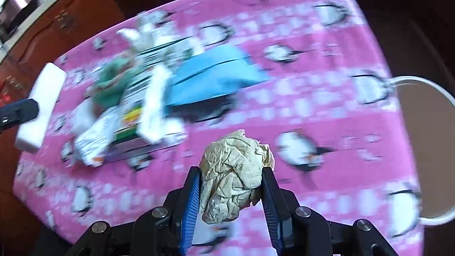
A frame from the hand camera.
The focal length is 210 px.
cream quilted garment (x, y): No cream quilted garment in this image.
